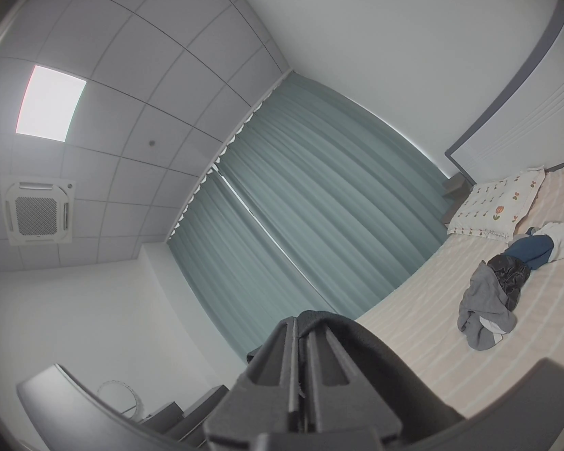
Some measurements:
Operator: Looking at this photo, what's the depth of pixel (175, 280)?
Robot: 2466 millimeters.
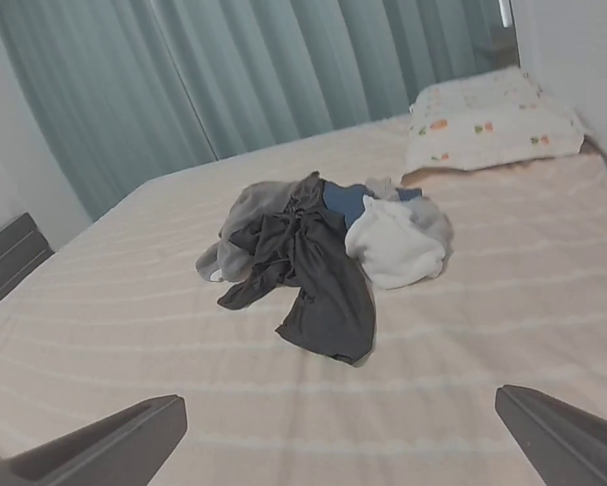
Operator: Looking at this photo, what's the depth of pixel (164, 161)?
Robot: 2220 millimeters.
